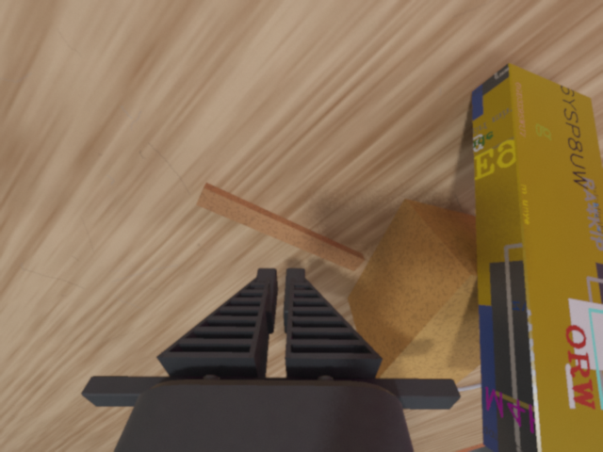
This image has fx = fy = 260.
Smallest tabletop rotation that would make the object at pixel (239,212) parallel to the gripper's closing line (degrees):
31
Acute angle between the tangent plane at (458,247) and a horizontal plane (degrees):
90
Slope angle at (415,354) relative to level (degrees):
0
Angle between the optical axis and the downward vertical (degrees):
34
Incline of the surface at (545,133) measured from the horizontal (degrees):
47
